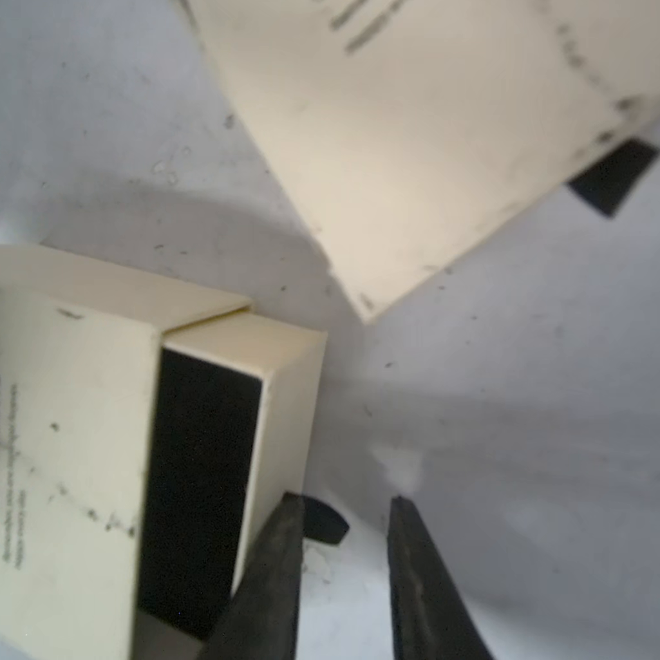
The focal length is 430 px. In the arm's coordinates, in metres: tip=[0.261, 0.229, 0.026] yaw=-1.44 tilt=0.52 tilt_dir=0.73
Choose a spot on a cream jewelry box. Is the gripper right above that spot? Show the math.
Cream jewelry box: at (24, 376)
Going straight down, the gripper lands at: (362, 496)
Error right in the image ≈ -0.063 m
Error up in the image ≈ 0.032 m
Image right, in the arm's axes = (cos(yaw), sin(yaw)) = (cos(-1.44), sin(-1.44)) = (0.130, -0.991)
Image up, in the arm's axes = (-sin(yaw), cos(yaw)) = (0.991, 0.130)
Move = error right × image right + error up × image up = -0.063 × (0.130, -0.991) + 0.032 × (0.991, 0.130) = (0.024, 0.067) m
New position = tip + move = (0.261, 0.229) + (0.024, 0.067) = (0.285, 0.296) m
Length of the move = √(0.024² + 0.067²) = 0.071 m
Lined up (within 0.02 m)? 0.071 ≥ 0.02, so no
